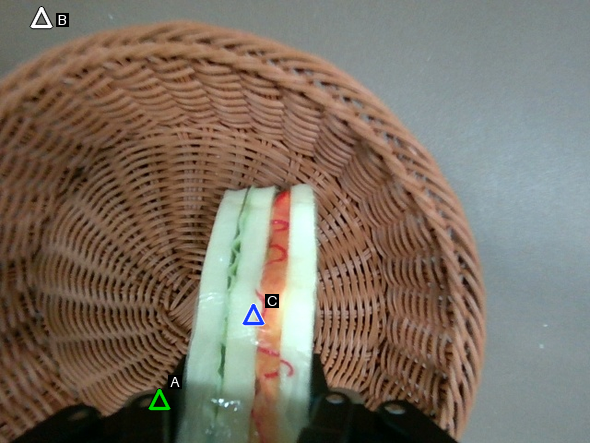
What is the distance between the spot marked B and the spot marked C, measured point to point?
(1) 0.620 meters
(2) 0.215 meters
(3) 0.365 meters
(2)
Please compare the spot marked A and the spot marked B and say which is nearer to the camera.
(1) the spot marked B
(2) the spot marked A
(2)
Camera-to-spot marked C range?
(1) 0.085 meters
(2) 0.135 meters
(2)
